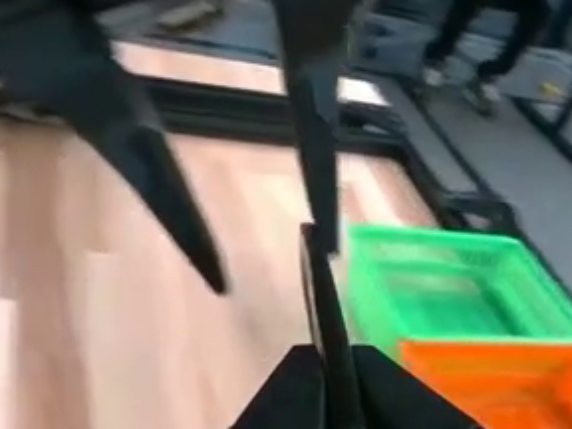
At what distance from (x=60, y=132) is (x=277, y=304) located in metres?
0.254

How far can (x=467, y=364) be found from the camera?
40.0 cm

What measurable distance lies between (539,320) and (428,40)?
3057 millimetres

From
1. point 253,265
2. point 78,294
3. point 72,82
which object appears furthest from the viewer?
point 253,265

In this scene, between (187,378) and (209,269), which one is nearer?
(209,269)

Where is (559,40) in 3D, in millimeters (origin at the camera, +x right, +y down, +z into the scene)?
(1621, -1026, 3886)

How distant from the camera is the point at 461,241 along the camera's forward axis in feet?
1.637

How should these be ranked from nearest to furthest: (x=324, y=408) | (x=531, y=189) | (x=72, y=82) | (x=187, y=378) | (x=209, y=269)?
(x=324, y=408)
(x=72, y=82)
(x=209, y=269)
(x=187, y=378)
(x=531, y=189)

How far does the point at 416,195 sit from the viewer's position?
2.121 feet

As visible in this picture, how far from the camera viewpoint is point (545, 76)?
379.7 centimetres

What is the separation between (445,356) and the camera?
0.392m

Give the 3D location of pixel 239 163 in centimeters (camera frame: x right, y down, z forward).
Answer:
(-4.3, -4.6, 60.2)

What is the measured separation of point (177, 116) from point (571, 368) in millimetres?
402

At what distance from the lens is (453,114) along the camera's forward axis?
3.202 meters

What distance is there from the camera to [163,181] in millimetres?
177

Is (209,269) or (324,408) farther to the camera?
(209,269)

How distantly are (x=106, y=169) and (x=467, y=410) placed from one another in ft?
1.109

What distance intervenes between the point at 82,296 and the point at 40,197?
109mm

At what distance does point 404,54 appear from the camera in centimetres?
334.2

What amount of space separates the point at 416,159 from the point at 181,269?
1.037 ft

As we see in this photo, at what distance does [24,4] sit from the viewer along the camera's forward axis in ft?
0.555

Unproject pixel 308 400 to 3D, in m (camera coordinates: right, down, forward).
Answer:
(0.003, 0.024, 0.081)

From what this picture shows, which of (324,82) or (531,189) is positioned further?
(531,189)
